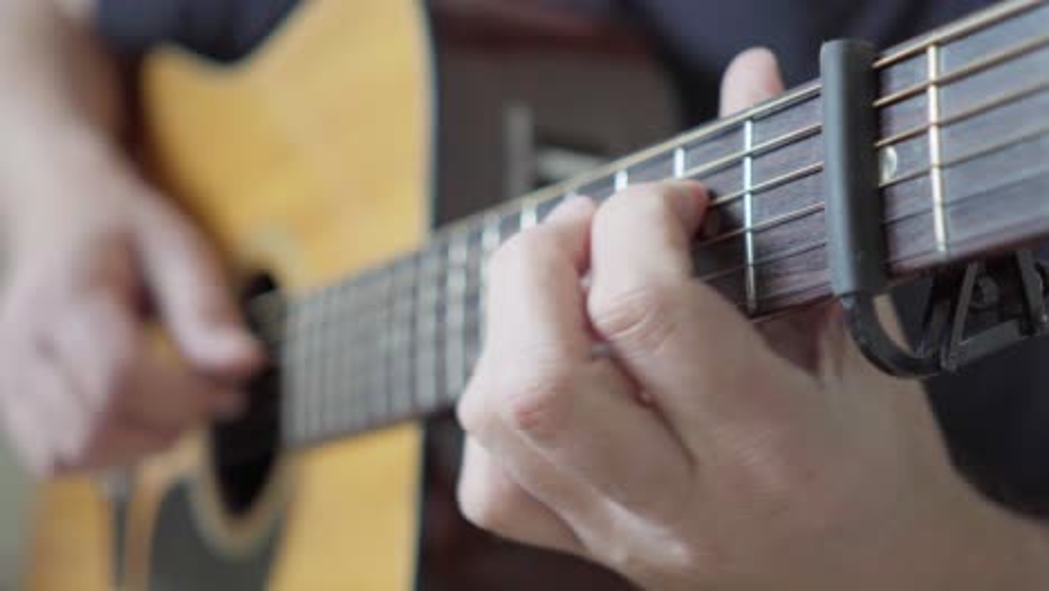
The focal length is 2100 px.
Lengthwise, the fret wire at (935, 153) comes in at around 4.3 centimeters.
When the sound hole at (263, 415) and the fret wire at (935, 153) are compared by camera distance, the farther is the sound hole.
In the real world, the longest dimension of the sound hole at (263, 415) is about 9.4 centimeters.
